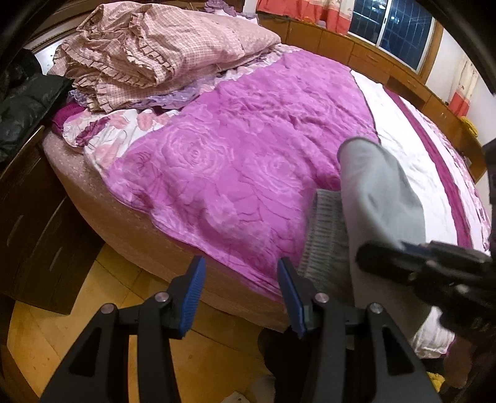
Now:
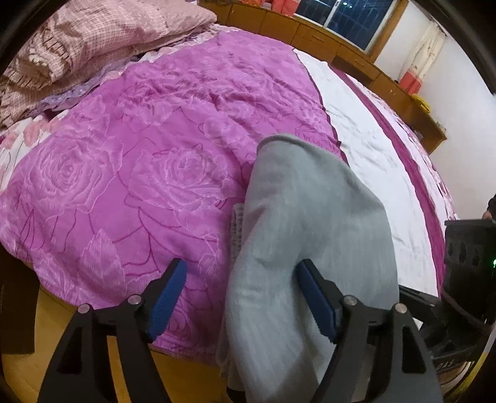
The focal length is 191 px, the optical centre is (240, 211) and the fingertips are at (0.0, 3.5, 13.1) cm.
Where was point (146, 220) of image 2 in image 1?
[256, 191]
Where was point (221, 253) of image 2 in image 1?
[302, 218]
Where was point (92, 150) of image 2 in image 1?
[209, 143]
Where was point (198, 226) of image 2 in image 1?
[288, 201]
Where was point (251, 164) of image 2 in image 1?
[322, 168]
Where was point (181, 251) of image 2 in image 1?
[278, 212]
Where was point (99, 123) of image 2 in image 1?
[212, 126]
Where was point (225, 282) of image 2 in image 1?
[305, 236]
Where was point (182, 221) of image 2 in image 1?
[277, 197]
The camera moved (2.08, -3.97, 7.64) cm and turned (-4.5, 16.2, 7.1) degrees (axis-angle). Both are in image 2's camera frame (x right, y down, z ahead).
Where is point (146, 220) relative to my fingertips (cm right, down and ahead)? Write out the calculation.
In image 1: (256, 191)
Lens distortion: too large to triangulate
Depth: about 11.3 cm
Right of the camera: about -6.1 cm
Down from the camera: about 0.6 cm
Offset = (right, down, depth) - fingertips = (-6.1, 0.6, 11.3) - (0.0, 3.5, 13.1) = (-6.1, -2.9, -1.8) cm
Between the fingers? no
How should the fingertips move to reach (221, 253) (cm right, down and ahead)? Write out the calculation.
In image 1: (302, 218)
Lens distortion: small
Corrected for the turn = (302, 218) rotated by (4.5, -16.2, -7.1) degrees = (246, 199)
Disparity in y = 199 - 253 = -54 px
Pixels from centre = 199 - 211 = -12 px
Depth = (focal length * move down - pixels from centre * move ahead) / disparity = (191 * (-3.97) - (-12) * 7.64) / (-54) = (-758.27 - (-91.68)) / (-54) = -666.59 / (-54) = 12.3 cm
Right of the camera = (x - centre x) * depth / focal length = (221 - 240) * 12.3 / 191 = -1.2 cm
Down from the camera = (y - centre y) * depth / focal length = (253 - 211) * 12.3 / 191 = 2.7 cm
Offset = (right, down, depth) - fingertips = (-1.2, 2.7, 12.3) - (0.0, 3.5, 13.1) = (-1.2, -0.8, -0.8) cm
Between the fingers? yes
